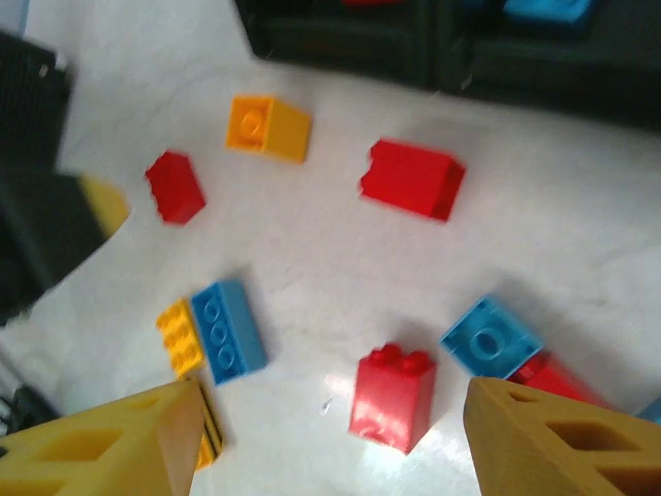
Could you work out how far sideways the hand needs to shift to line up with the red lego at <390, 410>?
Right: 2.9 cm
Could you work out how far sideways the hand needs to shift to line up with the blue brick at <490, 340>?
Right: 7.3 cm
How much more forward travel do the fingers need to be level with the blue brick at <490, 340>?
Approximately 7.9 cm
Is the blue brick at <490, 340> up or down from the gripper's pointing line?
Down
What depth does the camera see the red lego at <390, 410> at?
Approximately 19.4 cm
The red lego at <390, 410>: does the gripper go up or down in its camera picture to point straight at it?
Down
